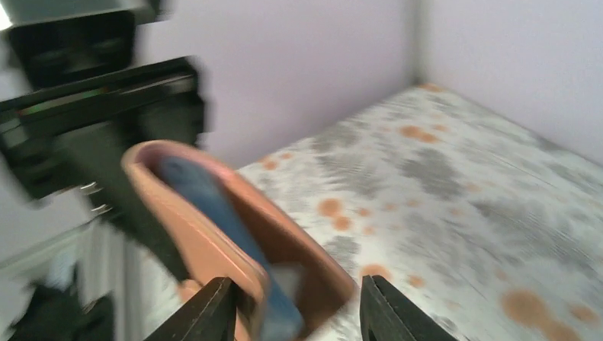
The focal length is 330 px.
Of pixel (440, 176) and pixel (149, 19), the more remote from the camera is pixel (440, 176).
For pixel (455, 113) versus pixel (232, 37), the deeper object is pixel (455, 113).
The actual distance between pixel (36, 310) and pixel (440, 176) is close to 22.7 in.
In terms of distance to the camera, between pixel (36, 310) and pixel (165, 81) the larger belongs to pixel (36, 310).
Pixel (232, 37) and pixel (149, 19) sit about 19.2 in from each other.
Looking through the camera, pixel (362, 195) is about 21.9 in away.
